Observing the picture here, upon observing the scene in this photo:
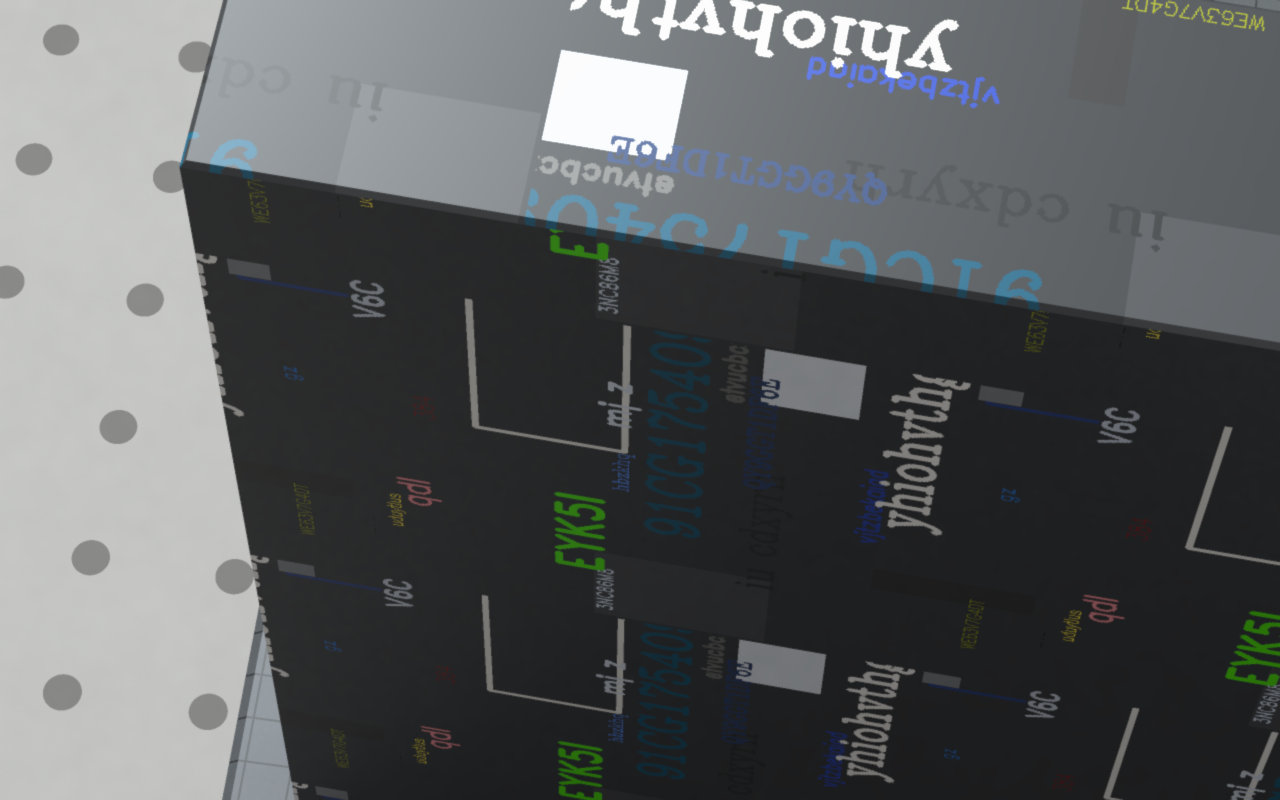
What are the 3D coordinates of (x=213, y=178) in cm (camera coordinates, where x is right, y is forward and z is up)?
(-5.7, 55.6, 3.0)

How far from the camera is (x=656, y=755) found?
0.720 m

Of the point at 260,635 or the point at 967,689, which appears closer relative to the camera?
the point at 967,689

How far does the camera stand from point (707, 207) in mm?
552

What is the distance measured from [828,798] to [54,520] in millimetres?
1001

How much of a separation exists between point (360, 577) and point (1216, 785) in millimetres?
145

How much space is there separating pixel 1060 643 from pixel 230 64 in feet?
0.552

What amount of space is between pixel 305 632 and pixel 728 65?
0.174 metres

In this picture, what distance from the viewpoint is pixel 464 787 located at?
75.3 cm

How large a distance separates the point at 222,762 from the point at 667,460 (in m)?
1.057

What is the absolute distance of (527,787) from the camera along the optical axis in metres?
0.747

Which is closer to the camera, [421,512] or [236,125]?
[236,125]

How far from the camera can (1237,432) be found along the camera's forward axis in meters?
0.568

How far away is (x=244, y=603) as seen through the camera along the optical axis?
1.674 meters

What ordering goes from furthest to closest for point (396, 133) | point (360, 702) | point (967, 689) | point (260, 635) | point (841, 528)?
point (260, 635)
point (360, 702)
point (967, 689)
point (841, 528)
point (396, 133)

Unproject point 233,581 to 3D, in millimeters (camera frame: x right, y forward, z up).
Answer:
(-163, 1678, -73)

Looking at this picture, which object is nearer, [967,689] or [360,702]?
[967,689]

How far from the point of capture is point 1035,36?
22.19 inches

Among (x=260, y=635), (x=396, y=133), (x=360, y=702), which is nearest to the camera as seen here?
(x=396, y=133)

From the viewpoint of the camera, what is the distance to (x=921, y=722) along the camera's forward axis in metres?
0.684

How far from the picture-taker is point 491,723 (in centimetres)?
72.1

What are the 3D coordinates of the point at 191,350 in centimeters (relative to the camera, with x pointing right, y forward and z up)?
(-18.5, 172.2, 2.0)

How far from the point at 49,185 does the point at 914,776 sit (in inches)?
43.26
